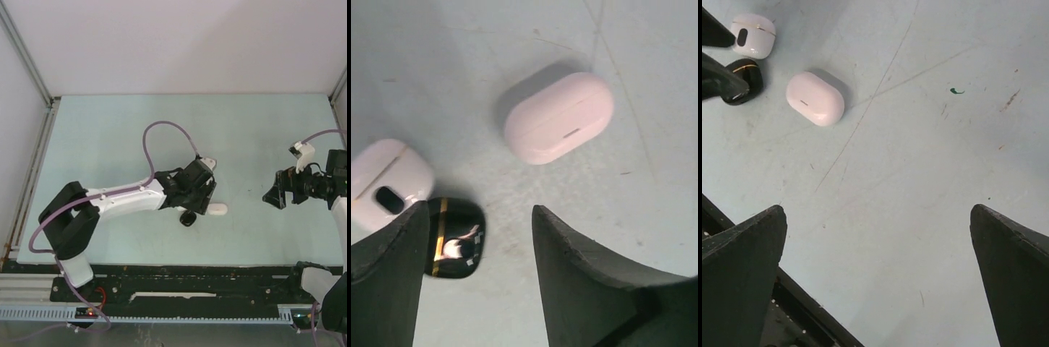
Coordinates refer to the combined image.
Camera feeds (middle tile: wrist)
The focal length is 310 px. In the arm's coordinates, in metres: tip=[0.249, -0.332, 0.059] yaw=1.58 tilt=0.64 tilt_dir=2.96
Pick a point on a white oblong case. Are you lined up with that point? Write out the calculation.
White oblong case: pixel (559, 117)
Where the gripper would land if lowered straight down: (467, 180)
Offset right in the image ≈ 0.052 m
Offset up in the image ≈ 0.042 m
Image right, in the arm's axes = (cos(yaw), sin(yaw)) = (cos(1.58), sin(1.58)) = (-0.009, 1.000)
Image up, in the arm's axes = (-sin(yaw), cos(yaw)) = (-1.000, -0.009)
Move = offset right × image right + offset up × image up = 0.052 × (-0.009, 1.000) + 0.042 × (-1.000, -0.009) = (-0.042, 0.052) m
Goal = tip + move = (0.249, -0.332) + (-0.042, 0.052) = (0.207, -0.280) m
Length of the move = √((-0.042)² + 0.052²) = 0.067 m
Lined up (within 0.02 m)? 0.067 ≥ 0.02, so no
